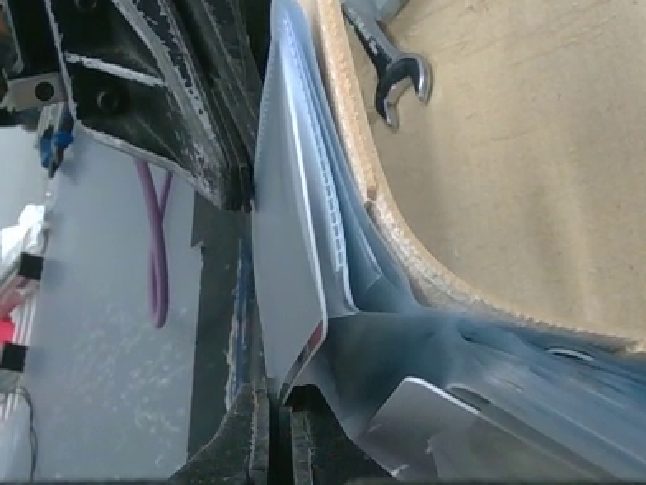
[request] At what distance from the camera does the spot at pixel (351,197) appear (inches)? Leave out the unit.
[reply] 5.4
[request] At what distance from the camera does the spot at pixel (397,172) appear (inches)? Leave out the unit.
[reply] 13.3
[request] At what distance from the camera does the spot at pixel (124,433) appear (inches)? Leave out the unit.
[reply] 19.5
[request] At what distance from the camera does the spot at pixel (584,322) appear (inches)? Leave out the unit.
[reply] 9.3
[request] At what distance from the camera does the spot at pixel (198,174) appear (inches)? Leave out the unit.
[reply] 7.1
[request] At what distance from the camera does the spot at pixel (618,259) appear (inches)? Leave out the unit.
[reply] 9.1
